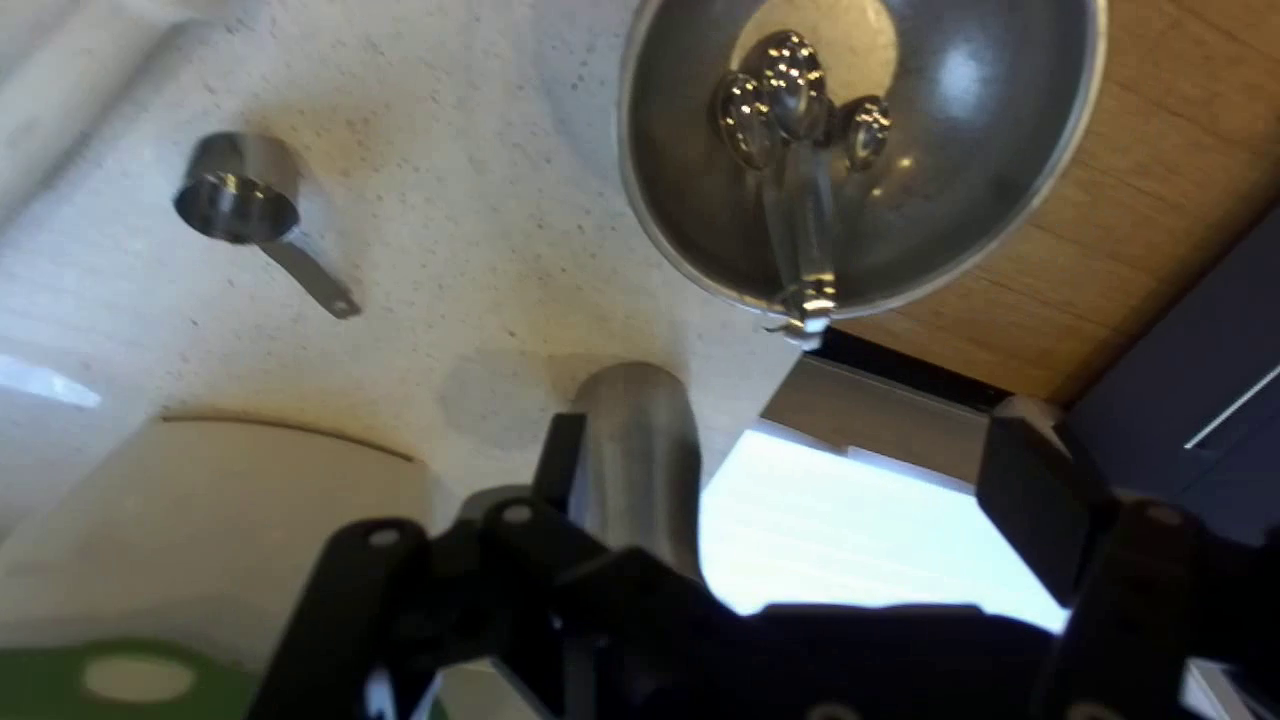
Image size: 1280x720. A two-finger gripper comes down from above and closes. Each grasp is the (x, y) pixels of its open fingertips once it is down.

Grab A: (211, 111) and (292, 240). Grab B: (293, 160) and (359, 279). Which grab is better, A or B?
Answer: A

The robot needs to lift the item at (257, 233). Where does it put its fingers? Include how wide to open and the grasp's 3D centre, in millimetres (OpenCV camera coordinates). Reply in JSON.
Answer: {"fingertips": [[180, 126], [319, 233]], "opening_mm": 76, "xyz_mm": [-196, -90, 367]}

